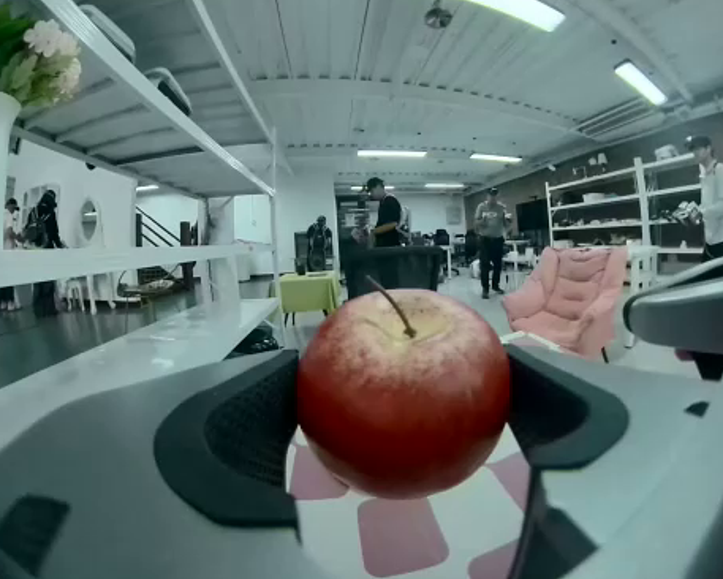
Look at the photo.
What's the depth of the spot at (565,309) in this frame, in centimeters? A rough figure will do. 120 cm
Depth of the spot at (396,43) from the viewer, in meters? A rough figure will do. 1.45 m
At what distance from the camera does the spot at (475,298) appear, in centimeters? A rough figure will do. 339 cm
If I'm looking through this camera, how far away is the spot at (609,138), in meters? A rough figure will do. 2.26 m
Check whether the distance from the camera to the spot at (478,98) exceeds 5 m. no
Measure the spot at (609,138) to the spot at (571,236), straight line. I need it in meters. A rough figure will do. 2.08 m
